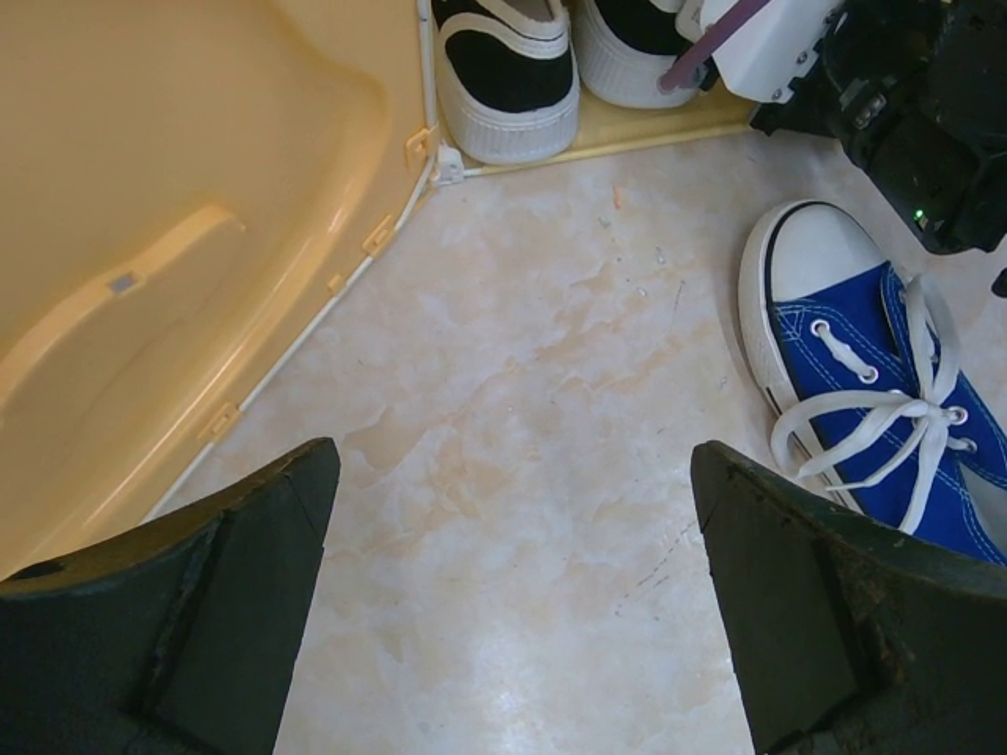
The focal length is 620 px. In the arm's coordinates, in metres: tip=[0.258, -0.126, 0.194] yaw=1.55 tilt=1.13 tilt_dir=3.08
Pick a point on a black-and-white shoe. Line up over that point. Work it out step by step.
Black-and-white shoe: at (509, 87)
Where the gripper would land: (493, 504)
Error right in the picture ≈ 0.004 m
Error up in the picture ≈ 0.201 m
Picture right, in the arm's axes = (cos(yaw), sin(yaw)) = (cos(1.55), sin(1.55)) = (0.021, 1.000)
Picture up, in the arm's axes = (-sin(yaw), cos(yaw)) = (-1.000, 0.021)
Move = error right × picture right + error up × picture up = 0.004 × (0.021, 1.000) + 0.201 × (-1.000, 0.021) = (-0.201, 0.008) m
New position = tip + move = (0.258, -0.126) + (-0.201, 0.008) = (0.057, -0.118) m
Distance to move = √((-0.201)² + 0.008²) = 0.201 m
Lined up before moving (within 0.02 m)? 0.201 ≥ 0.02, so no
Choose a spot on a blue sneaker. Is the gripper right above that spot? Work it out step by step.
Blue sneaker: at (852, 346)
Where the gripper would land: (493, 504)
Error right in the picture ≈ 0.184 m
Error up in the picture ≈ 0.078 m
Picture right, in the arm's axes = (cos(yaw), sin(yaw)) = (cos(1.55), sin(1.55)) = (0.021, 1.000)
Picture up, in the arm's axes = (-sin(yaw), cos(yaw)) = (-1.000, 0.021)
Move = error right × picture right + error up × picture up = 0.184 × (0.021, 1.000) + 0.078 × (-1.000, 0.021) = (-0.074, 0.186) m
New position = tip + move = (0.258, -0.126) + (-0.074, 0.186) = (0.184, 0.060) m
Distance to move = √((-0.074)² + 0.186²) = 0.200 m
Lined up (within 0.02 m)? 0.200 ≥ 0.02, so no
